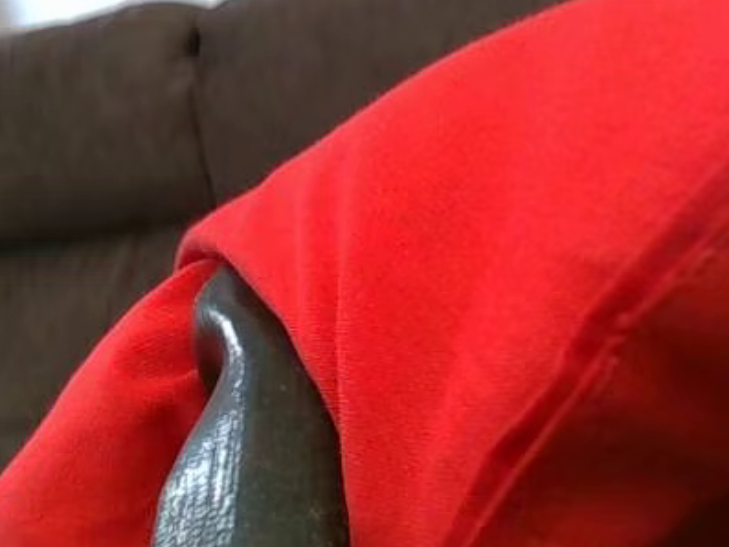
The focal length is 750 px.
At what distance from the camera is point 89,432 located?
0.319ft

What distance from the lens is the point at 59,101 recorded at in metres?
0.68

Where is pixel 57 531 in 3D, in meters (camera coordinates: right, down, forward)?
(-0.039, 0.033, 0.092)

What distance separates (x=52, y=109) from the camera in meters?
0.68

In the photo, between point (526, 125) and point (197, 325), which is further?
point (197, 325)

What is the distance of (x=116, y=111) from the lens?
2.220 ft

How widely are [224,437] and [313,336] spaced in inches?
0.46

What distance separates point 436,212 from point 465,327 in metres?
0.01

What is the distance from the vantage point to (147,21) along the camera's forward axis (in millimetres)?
695

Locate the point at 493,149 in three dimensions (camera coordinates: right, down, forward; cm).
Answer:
(1.1, -1.0, 6.4)

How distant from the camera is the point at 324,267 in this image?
0.229 ft

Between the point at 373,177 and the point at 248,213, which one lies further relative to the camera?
the point at 248,213

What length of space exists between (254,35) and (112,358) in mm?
602

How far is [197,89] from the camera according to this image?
2.240ft

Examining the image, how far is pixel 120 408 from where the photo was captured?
3.85 inches

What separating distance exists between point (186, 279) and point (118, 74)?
631mm

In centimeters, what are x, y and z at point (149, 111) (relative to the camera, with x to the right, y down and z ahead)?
(-20.1, -15.2, 67.9)

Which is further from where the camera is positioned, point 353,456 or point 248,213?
point 248,213

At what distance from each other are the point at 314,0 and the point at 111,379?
0.60 m

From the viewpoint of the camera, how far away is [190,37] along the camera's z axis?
69.3 centimetres

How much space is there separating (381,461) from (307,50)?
620 millimetres
